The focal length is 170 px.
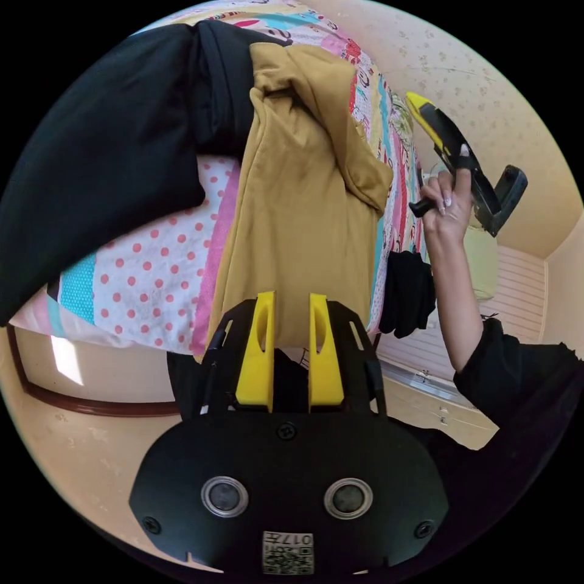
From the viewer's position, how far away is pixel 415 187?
88.0cm

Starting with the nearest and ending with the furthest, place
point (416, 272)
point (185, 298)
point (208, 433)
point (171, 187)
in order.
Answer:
point (208, 433), point (171, 187), point (185, 298), point (416, 272)

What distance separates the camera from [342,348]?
0.082 meters

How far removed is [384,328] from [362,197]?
50.1 centimetres

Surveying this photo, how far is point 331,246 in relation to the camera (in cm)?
26.6

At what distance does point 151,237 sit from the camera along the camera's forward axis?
11.5 cm

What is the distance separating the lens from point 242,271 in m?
0.169

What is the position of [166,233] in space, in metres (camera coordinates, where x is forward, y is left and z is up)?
(0.125, 0.116, 0.059)

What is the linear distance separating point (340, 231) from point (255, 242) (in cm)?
17.0

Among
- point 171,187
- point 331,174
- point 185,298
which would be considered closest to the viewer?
point 171,187

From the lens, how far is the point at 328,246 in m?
0.261

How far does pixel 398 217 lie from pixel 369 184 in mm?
442

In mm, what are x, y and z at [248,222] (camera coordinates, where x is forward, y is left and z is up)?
(156, 44, 74)

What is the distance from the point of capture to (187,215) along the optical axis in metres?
0.134

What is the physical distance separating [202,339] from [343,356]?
0.546ft

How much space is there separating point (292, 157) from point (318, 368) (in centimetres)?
20.2

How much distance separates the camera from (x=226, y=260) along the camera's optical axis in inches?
6.12

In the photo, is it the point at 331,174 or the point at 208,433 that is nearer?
the point at 208,433

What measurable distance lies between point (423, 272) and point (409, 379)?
1671 mm

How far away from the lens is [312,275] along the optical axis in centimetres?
24.9

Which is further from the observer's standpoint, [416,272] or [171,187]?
[416,272]

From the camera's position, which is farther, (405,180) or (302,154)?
(405,180)

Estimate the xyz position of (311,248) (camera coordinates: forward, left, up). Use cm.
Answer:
(23.9, -2.6, 7.1)
